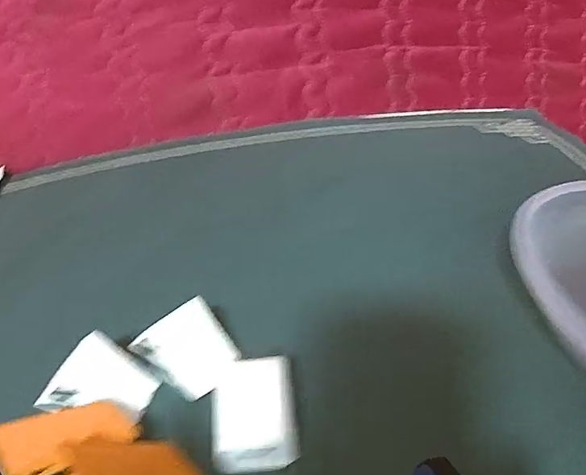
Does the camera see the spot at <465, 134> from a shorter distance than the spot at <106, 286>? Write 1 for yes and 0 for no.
0

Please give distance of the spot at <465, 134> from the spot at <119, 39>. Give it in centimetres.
36.9 cm

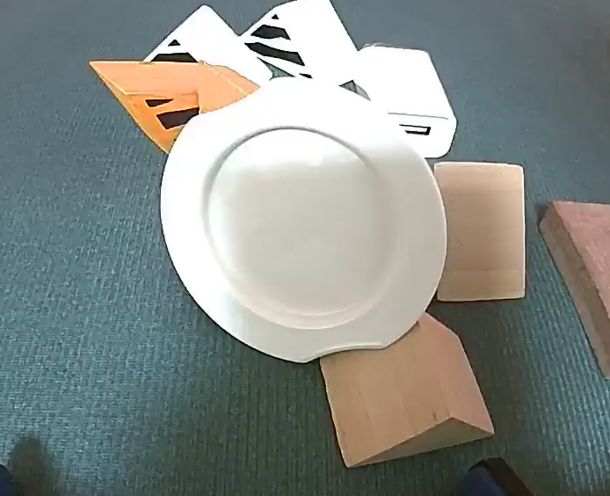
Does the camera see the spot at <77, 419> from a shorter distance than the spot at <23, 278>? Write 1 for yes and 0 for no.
1

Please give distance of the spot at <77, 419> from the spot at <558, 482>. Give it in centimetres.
10.3 cm

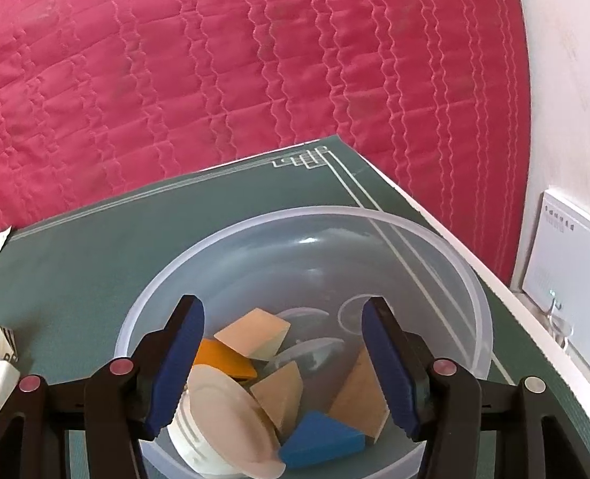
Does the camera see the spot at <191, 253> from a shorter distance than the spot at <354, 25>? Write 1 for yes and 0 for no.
1

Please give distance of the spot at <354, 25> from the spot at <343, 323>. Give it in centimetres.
46.2 cm

